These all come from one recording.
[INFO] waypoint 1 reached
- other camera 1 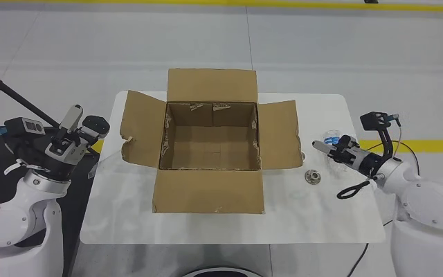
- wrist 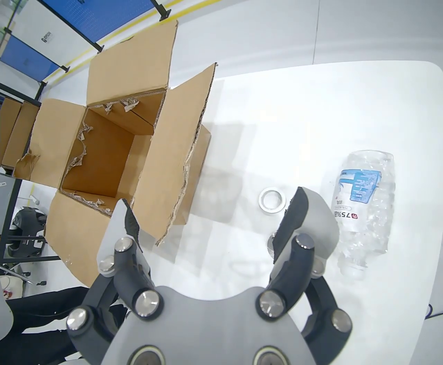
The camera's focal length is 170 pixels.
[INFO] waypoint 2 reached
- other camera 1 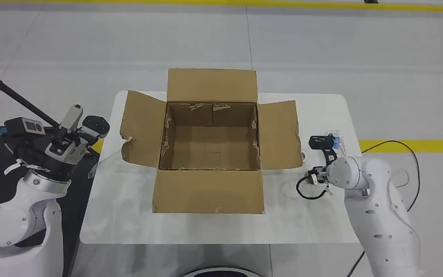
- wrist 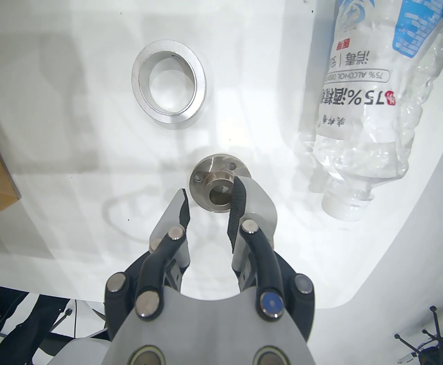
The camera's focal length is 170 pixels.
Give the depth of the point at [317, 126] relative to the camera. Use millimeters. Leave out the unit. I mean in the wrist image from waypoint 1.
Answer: 309
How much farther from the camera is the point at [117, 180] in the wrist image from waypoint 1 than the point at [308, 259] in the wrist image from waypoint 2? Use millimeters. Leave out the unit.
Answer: 324
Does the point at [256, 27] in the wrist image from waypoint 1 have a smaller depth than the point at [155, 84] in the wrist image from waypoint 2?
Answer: no
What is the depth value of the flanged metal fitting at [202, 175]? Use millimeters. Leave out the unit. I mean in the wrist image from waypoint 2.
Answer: 139
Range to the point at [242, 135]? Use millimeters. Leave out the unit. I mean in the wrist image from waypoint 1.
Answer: 377
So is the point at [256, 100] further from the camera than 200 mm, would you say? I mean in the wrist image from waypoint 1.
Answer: yes
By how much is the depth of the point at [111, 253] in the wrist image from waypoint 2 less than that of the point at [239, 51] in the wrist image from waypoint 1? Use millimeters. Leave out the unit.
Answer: 1054
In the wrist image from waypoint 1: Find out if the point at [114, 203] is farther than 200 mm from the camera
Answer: yes
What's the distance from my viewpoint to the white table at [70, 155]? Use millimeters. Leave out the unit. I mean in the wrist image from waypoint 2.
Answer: 145
